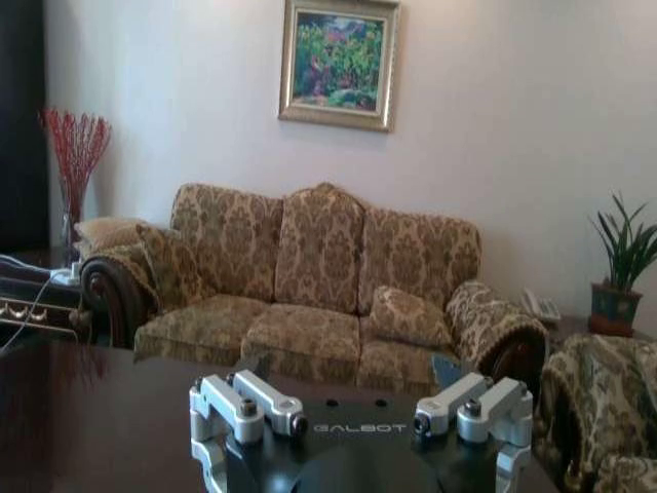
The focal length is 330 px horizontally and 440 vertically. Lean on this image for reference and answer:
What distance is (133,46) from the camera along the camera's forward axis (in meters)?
2.451

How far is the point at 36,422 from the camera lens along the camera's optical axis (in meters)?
0.822

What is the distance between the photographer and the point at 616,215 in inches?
91.14

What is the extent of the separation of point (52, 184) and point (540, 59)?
3.668 m

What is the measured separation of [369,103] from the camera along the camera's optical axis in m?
2.347

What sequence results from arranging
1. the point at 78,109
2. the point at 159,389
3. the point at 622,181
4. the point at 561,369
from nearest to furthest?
the point at 159,389, the point at 561,369, the point at 622,181, the point at 78,109

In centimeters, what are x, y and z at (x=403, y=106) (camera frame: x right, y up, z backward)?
(52.1, 76.8, -234.7)

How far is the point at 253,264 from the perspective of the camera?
216.0 cm

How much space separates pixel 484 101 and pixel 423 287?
1096mm

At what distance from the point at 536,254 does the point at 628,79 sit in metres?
1.053

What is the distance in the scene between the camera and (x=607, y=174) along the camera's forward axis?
229.5cm

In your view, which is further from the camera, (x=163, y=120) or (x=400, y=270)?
(x=163, y=120)

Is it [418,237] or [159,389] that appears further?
[418,237]

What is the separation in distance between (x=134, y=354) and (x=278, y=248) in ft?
3.605

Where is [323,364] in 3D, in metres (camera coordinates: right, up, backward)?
(-0.030, -0.386, -1.517)

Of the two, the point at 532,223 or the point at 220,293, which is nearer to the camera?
the point at 220,293

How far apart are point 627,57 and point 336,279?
2268 mm

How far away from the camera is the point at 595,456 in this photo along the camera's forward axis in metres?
1.141

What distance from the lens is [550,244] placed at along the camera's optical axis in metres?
2.352

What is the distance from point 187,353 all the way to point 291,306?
673 millimetres

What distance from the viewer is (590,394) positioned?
47.90 inches

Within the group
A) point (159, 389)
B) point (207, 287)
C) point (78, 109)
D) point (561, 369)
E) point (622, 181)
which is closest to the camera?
point (159, 389)

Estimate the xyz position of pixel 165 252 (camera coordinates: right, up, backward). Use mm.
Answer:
(-883, -4, -1780)
